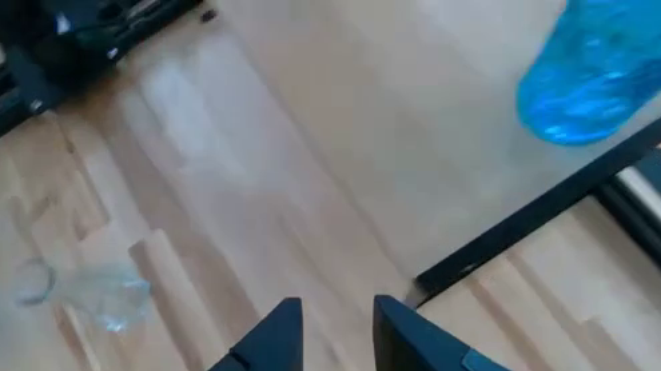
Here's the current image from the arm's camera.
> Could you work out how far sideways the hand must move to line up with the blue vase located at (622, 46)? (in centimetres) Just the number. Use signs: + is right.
13.2
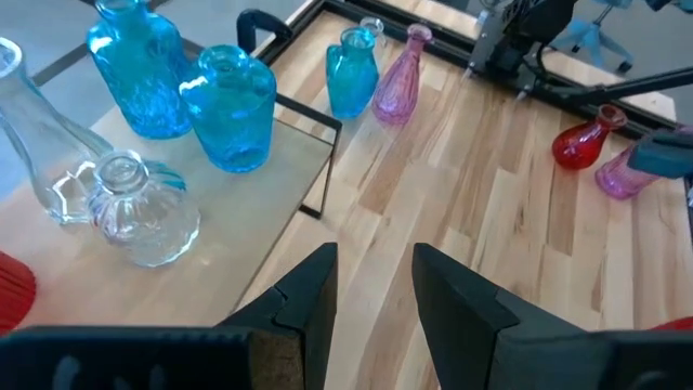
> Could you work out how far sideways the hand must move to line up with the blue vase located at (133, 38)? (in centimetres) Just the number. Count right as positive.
-16.3
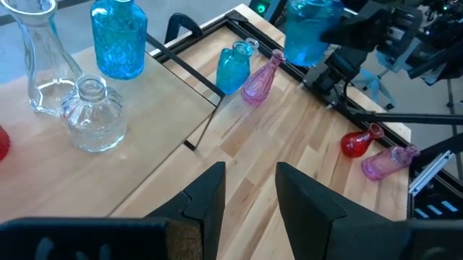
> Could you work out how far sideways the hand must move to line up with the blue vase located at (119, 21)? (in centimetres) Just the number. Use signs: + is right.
-14.4
